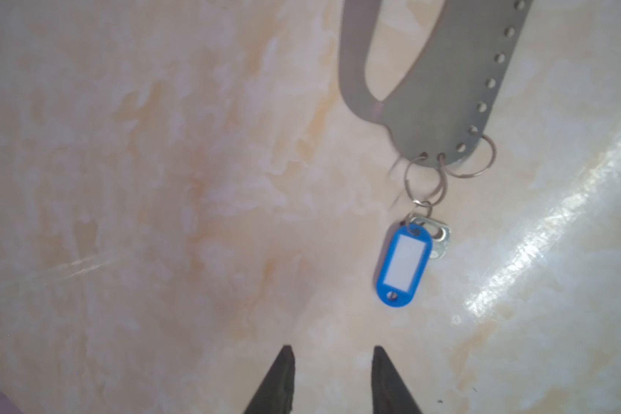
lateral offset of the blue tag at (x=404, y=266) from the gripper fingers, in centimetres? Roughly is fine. right: 4cm
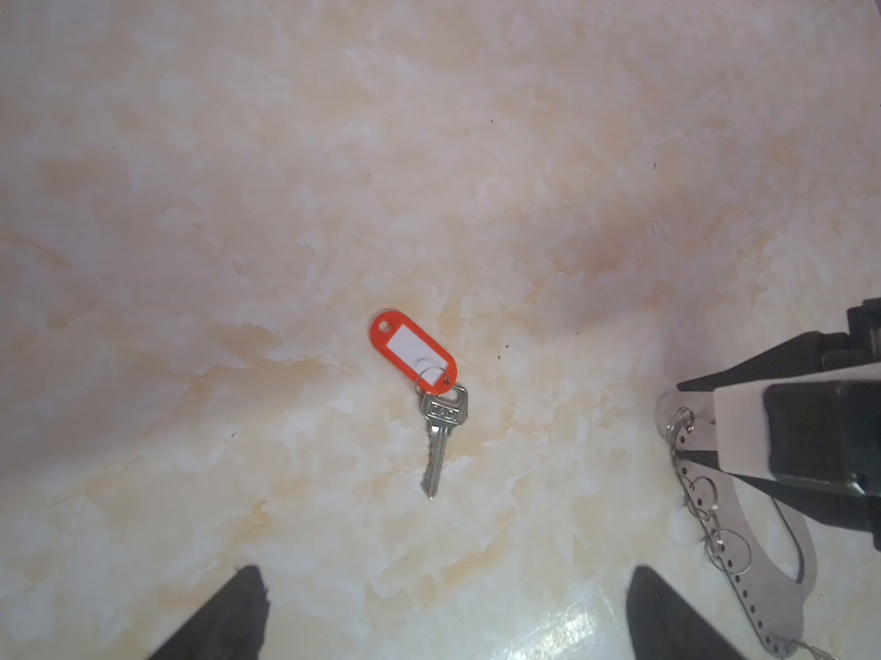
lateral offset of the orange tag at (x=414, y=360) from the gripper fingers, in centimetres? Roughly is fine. left: 1cm
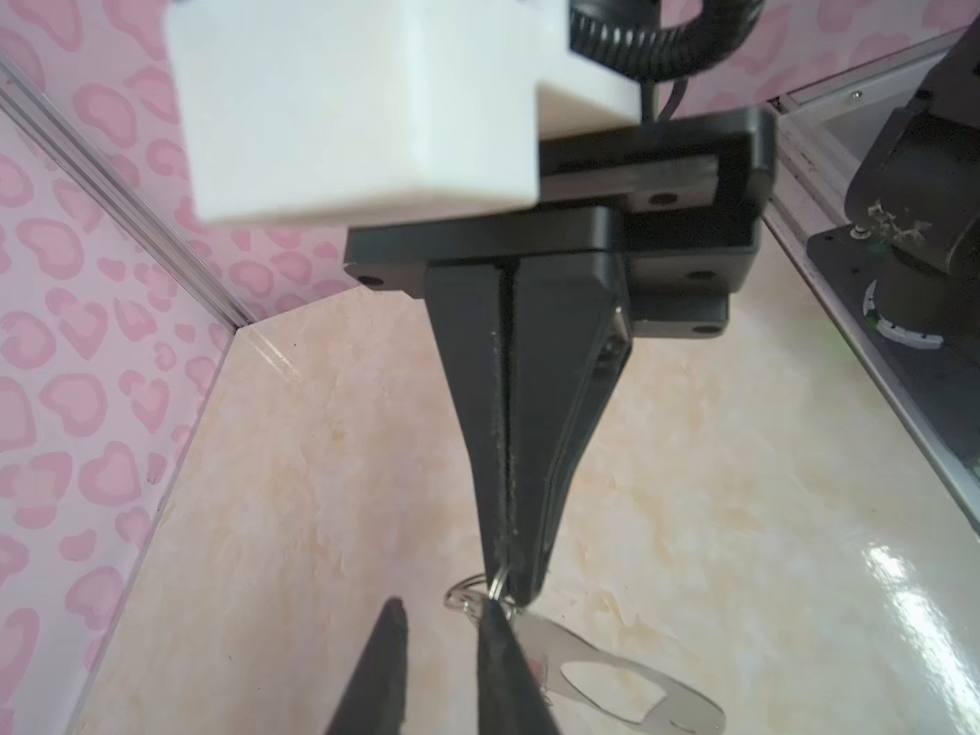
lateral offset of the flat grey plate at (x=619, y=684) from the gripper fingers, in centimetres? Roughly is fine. right: 12cm
